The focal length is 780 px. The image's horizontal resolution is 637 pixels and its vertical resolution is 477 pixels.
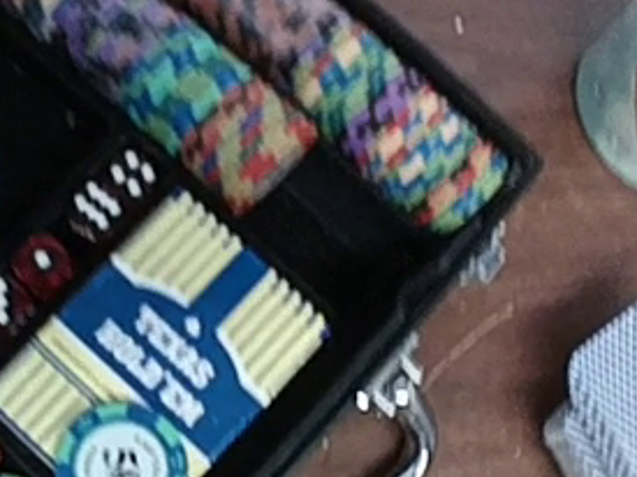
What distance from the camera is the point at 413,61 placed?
0.905 feet

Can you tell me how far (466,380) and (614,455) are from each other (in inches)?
2.46

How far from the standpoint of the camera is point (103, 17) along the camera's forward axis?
23.8 cm

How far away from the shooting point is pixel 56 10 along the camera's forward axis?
0.239 meters

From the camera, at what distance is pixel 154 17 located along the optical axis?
0.241m

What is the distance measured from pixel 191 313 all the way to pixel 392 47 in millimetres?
121

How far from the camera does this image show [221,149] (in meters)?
0.239

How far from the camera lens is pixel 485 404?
28.3cm

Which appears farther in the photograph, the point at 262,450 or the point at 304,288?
the point at 304,288

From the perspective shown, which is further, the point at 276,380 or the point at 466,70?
the point at 466,70

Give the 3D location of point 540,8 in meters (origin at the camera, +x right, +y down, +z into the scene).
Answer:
(0.105, -0.108, 0.347)

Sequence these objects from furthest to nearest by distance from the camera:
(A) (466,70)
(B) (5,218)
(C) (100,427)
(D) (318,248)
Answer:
(A) (466,70) > (D) (318,248) > (B) (5,218) > (C) (100,427)

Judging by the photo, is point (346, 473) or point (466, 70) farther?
point (466, 70)

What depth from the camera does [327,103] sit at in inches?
10.16

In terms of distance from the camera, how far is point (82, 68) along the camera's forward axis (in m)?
0.246

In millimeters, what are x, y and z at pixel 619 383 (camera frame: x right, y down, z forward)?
(113, 51, 273)

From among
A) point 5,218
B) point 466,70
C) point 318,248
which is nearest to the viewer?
point 5,218

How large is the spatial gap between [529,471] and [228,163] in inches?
6.31

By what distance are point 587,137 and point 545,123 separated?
2.1cm

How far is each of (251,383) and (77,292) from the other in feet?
0.198

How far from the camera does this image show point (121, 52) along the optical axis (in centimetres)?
23.9

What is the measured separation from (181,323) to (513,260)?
13.9 centimetres

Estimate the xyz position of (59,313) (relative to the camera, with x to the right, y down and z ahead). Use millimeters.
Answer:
(-79, 23, 229)
